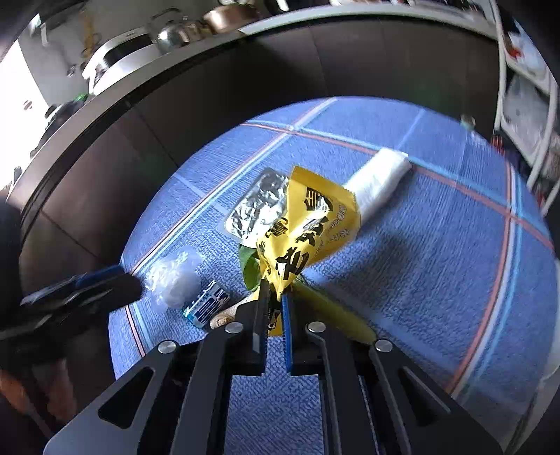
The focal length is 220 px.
Next, the distance between the counter located at (x=135, y=77) and the yellow-green strip located at (x=333, y=311). Roughly is fine.

Between the counter located at (x=135, y=77) and the yellow-green strip located at (x=333, y=311), the distance is 65 cm.

Estimate the depth separation of the point at (x=418, y=190) relative to the yellow wrapper located at (x=308, y=230). Roughly is fine.

Measured from the camera, the point at (x=418, y=190) sits behind the yellow wrapper located at (x=308, y=230) by 5 cm.

Compare the depth of the counter located at (x=135, y=77) and the yellow-green strip located at (x=333, y=311). Which is farther?

Comparing how far the counter located at (x=135, y=77) and the yellow-green strip located at (x=333, y=311) are from the camera, the farther is the counter.

Which has the larger depth value, the point at (x=417, y=325) or the point at (x=129, y=365)?

Out of the point at (x=417, y=325) and the point at (x=129, y=365), the one further from the camera is the point at (x=129, y=365).

closer to camera: the point at (x=127, y=97) or the point at (x=379, y=91)?

Weighing the point at (x=127, y=97) against the point at (x=379, y=91) for camera distance, the nearer is the point at (x=127, y=97).

Which sits closer to the camera, the point at (x=228, y=330) or the point at (x=342, y=237), in this frame?

Of the point at (x=228, y=330) and the point at (x=342, y=237), the camera is closer to the point at (x=228, y=330).

how far apart the yellow wrapper located at (x=308, y=230) and the point at (x=129, y=365)
Roughly is fine.

The point at (x=129, y=365) lies at a distance from the yellow wrapper located at (x=308, y=230) of about 23 cm.

